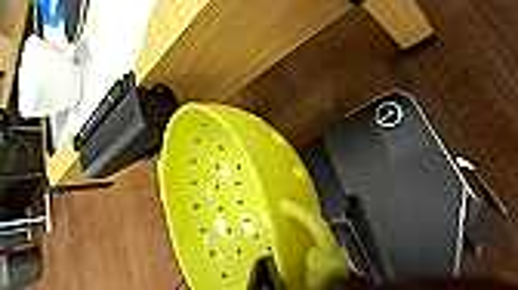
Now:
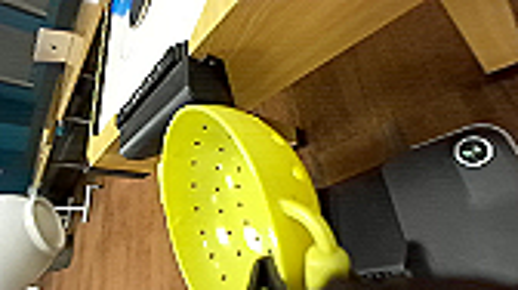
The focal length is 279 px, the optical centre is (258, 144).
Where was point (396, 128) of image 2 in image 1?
[335, 98]
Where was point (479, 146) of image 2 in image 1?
[392, 110]
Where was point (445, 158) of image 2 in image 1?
[369, 123]
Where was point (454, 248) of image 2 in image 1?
[382, 195]
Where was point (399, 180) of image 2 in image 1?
[337, 146]
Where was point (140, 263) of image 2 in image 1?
[117, 261]
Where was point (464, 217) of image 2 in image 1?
[386, 170]
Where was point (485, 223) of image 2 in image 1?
[401, 172]
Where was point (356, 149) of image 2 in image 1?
[304, 122]
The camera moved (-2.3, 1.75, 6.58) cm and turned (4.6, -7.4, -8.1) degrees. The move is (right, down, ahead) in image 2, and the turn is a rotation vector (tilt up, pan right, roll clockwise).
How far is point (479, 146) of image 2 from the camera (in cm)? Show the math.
Same point in image 1: (392, 110)
Lens distortion: small
With the camera's turn undone = (392, 110) rotated by (-4.6, 7.4, 8.1) degrees = (441, 154)
Shift in x = 441 - 479 = -38 px
Pixels from centre = 441 - 258 = 183 px
Depth = (focal length · move right - pixels from centre · move ahead) / shift = (279 · (-2.3) - 183 · 6.58) / (-38) = (-641.7 - 1204.14) / (-38) = -1845.84 / (-38) = 48.6 cm
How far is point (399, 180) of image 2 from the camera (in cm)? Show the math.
Same point in image 1: (337, 146)
Lens distortion: small
With the camera's turn undone = (337, 146) rotated by (-4.6, 7.4, 8.1) degrees = (375, 183)
Shift in x = 375 - 399 = -24 px
Pixels from centre = 375 - 258 = 117 px
Depth = (focal length · move right - pixels from centre · move ahead) / shift = (279 · (-2.3) - 117 · 6.58) / (-24) = (-641.7 - 769.86) / (-24) = -1411.56 / (-24) = 58.8 cm
